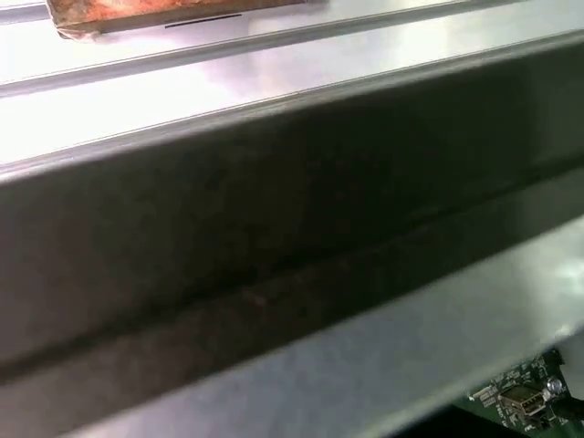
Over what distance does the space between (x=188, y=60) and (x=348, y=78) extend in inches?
3.64

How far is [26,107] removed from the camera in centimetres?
17.5

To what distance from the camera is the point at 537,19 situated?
258 millimetres

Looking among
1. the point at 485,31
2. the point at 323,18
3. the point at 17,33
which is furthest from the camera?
the point at 485,31

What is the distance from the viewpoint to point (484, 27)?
246 mm

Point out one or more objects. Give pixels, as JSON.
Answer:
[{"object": "case", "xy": [275, 229]}]

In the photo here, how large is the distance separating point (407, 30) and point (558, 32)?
0.122 metres

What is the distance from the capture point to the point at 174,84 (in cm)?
19.4

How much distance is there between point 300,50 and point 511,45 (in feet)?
0.502

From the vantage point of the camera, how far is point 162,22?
0.197m

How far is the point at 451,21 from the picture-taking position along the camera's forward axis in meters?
0.242

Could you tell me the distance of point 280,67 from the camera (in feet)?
0.688

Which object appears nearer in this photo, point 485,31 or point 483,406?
point 483,406

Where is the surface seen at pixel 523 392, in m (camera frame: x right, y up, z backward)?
(0.118, -0.086, -0.181)

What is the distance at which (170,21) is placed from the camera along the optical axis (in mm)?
198

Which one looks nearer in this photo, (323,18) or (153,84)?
(153,84)

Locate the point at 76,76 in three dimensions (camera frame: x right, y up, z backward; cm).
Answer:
(-10.9, 7.5, -18.3)

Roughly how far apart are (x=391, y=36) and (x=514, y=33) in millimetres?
96
